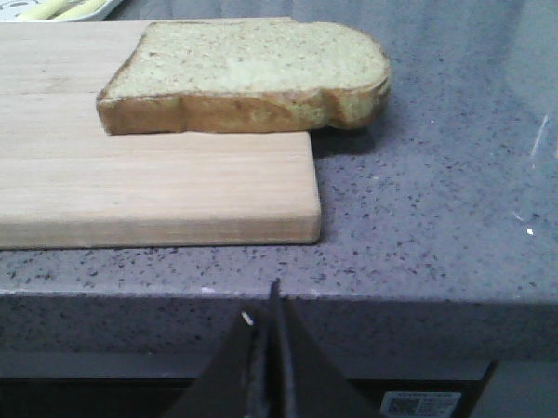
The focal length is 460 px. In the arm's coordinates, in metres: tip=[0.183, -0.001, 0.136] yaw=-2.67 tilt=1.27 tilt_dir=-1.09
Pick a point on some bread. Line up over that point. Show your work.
Bread: pixel (259, 76)
Where the gripper would land: (274, 401)
Error right in the image ≈ -0.002 m
Error up in the image ≈ 0.149 m
Image right, in the arm's axes = (cos(yaw), sin(yaw)) = (cos(-2.67), sin(-2.67)) = (-0.891, -0.454)
Image up, in the arm's axes = (-sin(yaw), cos(yaw)) = (0.454, -0.891)
Move = error right × image right + error up × image up = -0.002 × (-0.891, -0.454) + 0.149 × (0.454, -0.891) = (0.069, -0.132) m
Target = tip + move = (0.183, -0.001) + (0.069, -0.132) = (0.252, -0.133) m
Distance to move = √(0.069² + (-0.132)²) = 0.149 m
Lined up before the move (within 0.02 m)? 0.149 ≥ 0.02, so no
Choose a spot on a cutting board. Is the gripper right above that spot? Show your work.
Cutting board: pixel (50, 181)
Where the gripper would land: (274, 401)
Error right in the image ≈ -0.092 m
Error up in the image ≈ 0.091 m
Image right, in the arm's axes = (cos(yaw), sin(yaw)) = (cos(-2.67), sin(-2.67)) = (-0.891, -0.454)
Image up, in the arm's axes = (-sin(yaw), cos(yaw)) = (0.454, -0.891)
Move = error right × image right + error up × image up = -0.092 × (-0.891, -0.454) + 0.091 × (0.454, -0.891) = (0.123, -0.039) m
Target = tip + move = (0.183, -0.001) + (0.123, -0.039) = (0.306, -0.040) m
Distance to move = √(0.123² + (-0.039)²) = 0.129 m
Lined up (within 0.02 m)? 0.129 ≥ 0.02, so no
